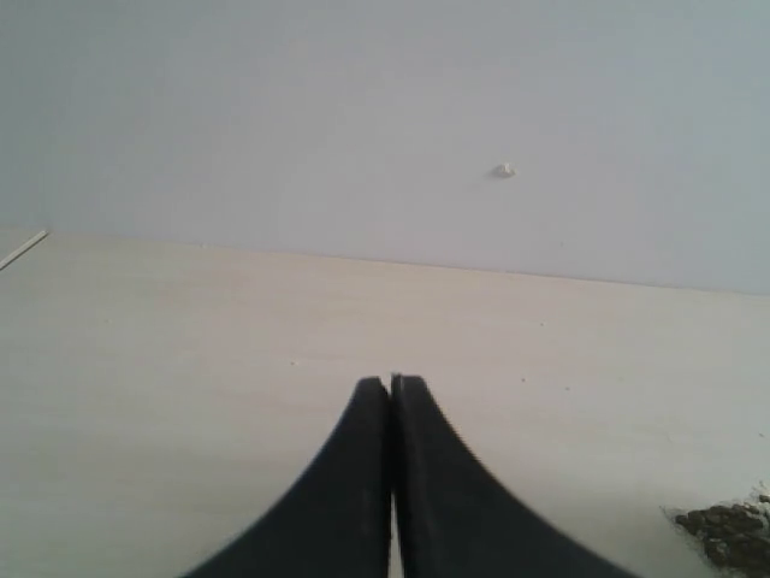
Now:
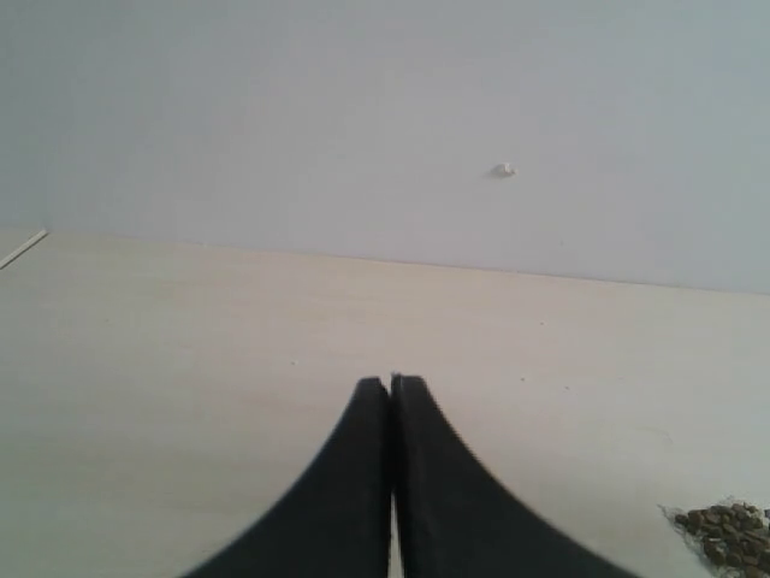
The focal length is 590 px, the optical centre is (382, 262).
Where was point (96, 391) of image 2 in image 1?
[94, 392]
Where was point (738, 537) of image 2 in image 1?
[738, 538]
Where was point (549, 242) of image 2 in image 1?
[549, 242]
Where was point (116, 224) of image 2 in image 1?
[115, 225]
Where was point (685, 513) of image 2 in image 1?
[685, 514]
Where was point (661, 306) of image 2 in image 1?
[661, 306]
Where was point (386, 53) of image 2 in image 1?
[385, 53]
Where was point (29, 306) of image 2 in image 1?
[28, 307]
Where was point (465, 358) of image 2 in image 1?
[464, 358]
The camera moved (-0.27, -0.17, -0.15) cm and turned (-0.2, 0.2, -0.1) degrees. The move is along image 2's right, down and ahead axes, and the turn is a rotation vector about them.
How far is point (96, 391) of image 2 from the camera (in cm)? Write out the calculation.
Same point in image 1: (94, 392)
Lens distortion: small
With the camera's turn undone = (94, 392) rotated by (0.2, -0.2, 0.1) degrees = (91, 390)
Shift in x = 91 − 96 = -5 px, too small to triangulate
Depth by eye ≈ 46.5 cm
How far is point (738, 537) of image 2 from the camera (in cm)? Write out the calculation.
Same point in image 1: (738, 538)
Lens distortion: small
With the camera's turn undone = (738, 538) rotated by (0.2, -0.2, 0.1) degrees = (734, 536)
Shift in x = 734 − 738 = -4 px, too small to triangulate
Depth by eye ≈ 38.6 cm
